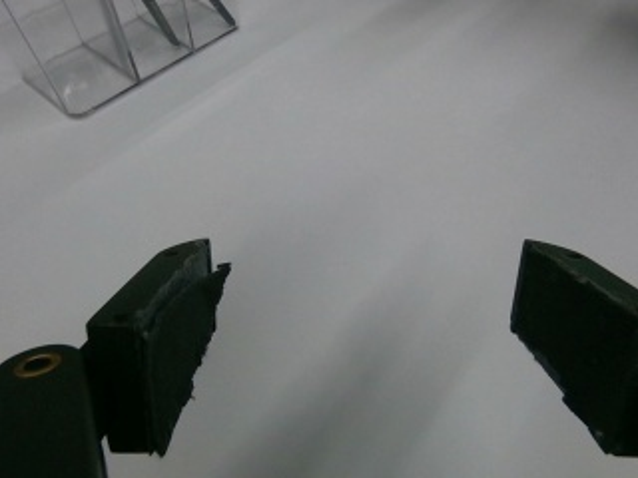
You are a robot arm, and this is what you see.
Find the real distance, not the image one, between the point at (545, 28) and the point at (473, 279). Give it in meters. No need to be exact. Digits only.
0.23

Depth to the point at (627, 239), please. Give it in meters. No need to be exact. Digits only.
0.21

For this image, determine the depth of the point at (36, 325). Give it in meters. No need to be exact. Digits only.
0.18

